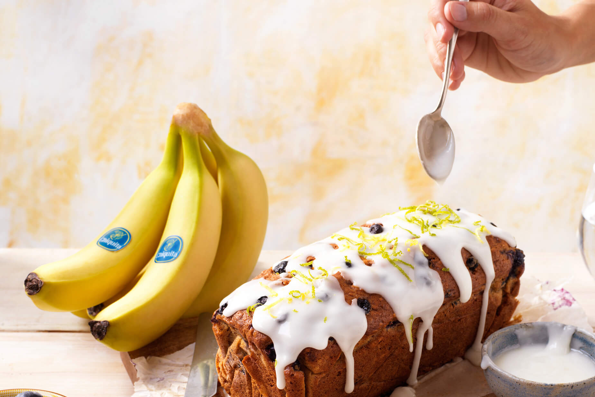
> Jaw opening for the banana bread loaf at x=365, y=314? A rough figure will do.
Looks like 11 cm.
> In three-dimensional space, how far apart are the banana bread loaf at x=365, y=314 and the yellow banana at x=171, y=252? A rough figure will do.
The distance is about 17 cm.
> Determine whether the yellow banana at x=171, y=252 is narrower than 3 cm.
no
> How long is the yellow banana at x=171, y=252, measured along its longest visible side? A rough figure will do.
18 cm, roughly.
